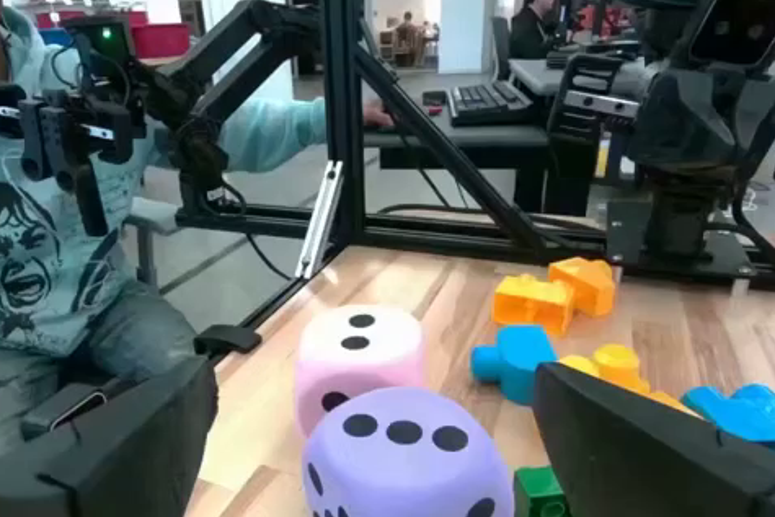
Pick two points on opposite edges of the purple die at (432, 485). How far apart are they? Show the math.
Physical span ≈ 9.8 cm
Endpoints: (304, 485), (511, 485)
Apparent span = 511 − 304 = 207 px
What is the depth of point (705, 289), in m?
0.52
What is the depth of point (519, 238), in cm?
59.1
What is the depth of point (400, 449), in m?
0.24
